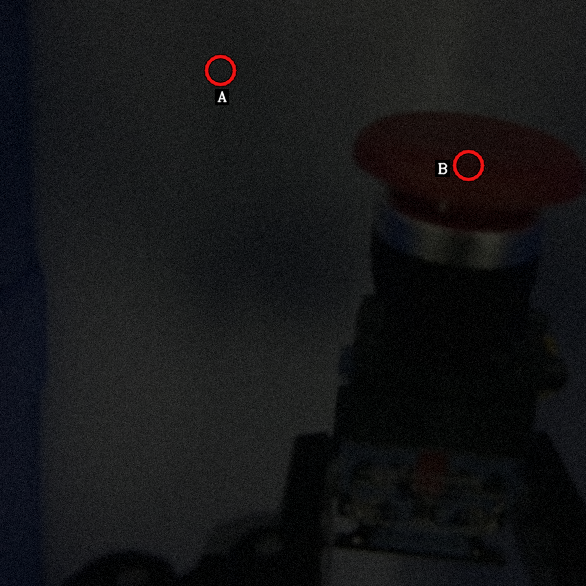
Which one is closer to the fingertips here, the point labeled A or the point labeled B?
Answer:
The point labeled B.
